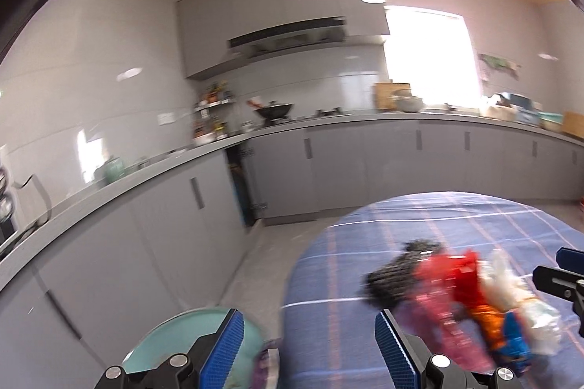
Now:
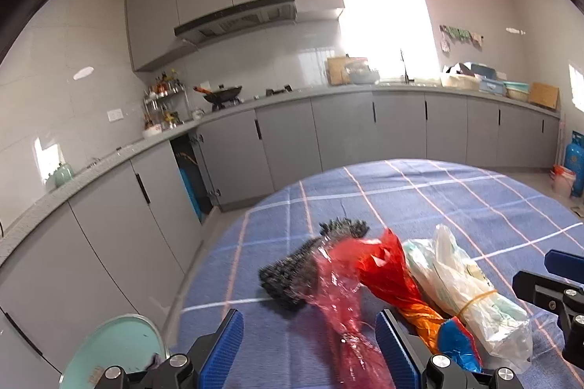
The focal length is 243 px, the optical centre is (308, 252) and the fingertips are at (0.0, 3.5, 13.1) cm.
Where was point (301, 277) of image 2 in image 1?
[403, 281]
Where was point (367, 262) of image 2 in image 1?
[455, 271]
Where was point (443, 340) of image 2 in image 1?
[506, 327]
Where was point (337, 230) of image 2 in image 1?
[421, 247]
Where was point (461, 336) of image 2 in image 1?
[516, 324]
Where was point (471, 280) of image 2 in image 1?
[518, 289]
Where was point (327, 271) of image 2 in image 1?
[426, 277]
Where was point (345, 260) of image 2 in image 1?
[439, 269]
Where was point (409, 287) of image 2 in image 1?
[480, 292]
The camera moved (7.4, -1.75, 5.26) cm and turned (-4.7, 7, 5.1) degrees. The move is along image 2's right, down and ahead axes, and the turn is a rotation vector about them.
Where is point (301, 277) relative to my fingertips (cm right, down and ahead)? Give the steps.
Match in image 1: (403, 281)
Lens distortion: too large to triangulate
Depth by eye ≈ 18.2 cm
Right of the camera = (x − centre x) × depth ÷ focal length = (301 − 308) × 18.2 ÷ 243 = -0.5 cm
Down from the camera = (y − centre y) × depth ÷ focal length = (277 − 252) × 18.2 ÷ 243 = 1.9 cm
Offset = (right, down, depth) − fingertips = (-0.5, 1.9, 18.2) − (0.0, 3.5, 13.1) = (-0.5, -1.6, 5.1) cm
Is that point where the fingertips would close? no
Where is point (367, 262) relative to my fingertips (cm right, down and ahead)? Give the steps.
Match in image 1: (455, 271)
Lens distortion: too large to triangulate
Depth by eye ≈ 15.9 cm
Right of the camera = (x − centre x) × depth ÷ focal length = (367 − 308) × 15.9 ÷ 243 = 3.9 cm
Down from the camera = (y − centre y) × depth ÷ focal length = (262 − 252) × 15.9 ÷ 243 = 0.7 cm
Offset = (right, down, depth) − fingertips = (3.9, 0.7, 15.9) − (0.0, 3.5, 13.1) = (3.9, -2.8, 2.8) cm
Is that point where the fingertips would close? no
